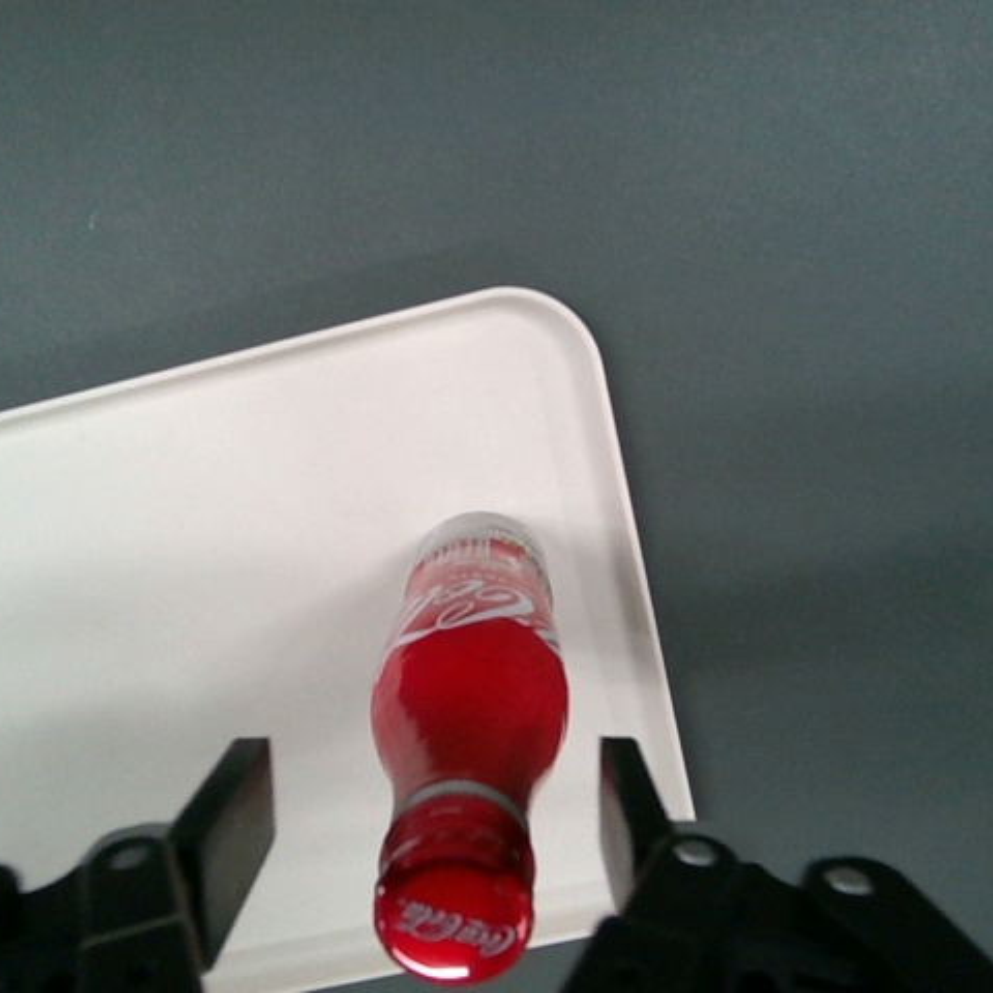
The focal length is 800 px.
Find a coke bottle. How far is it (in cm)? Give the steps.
Location: (468, 714)
Edges: (377, 750), (559, 750)
Apparent size = 559 - 377 = 182 px
Real size ≈ 4.0 cm
Depth = focal length × real size / apparent size = 800 × 4.0 / 182 = 17.6 cm
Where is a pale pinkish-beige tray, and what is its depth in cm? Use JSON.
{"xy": [114, 559], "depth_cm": 31.0}
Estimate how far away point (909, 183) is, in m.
0.28
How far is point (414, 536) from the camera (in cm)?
30.7
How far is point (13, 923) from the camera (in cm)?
10.1
